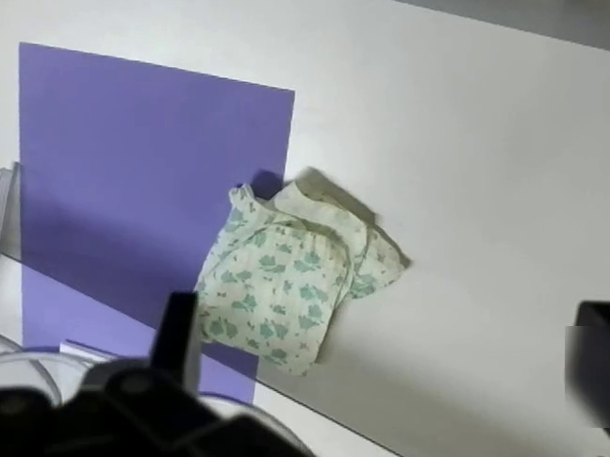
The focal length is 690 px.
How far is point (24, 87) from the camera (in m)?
0.642
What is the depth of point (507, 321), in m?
0.602
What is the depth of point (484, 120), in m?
0.550
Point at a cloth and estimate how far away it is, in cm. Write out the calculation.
Pixel: (276, 282)
Endpoints: (209, 342), (352, 195)
Span in the image = √((352 − 209)² + (342 − 195)²) = 205 px
Real span ≈ 19.3 cm
Distance = focal length × real span ÷ span in the image = 690 × 19.3 ÷ 205 = 65.0 cm
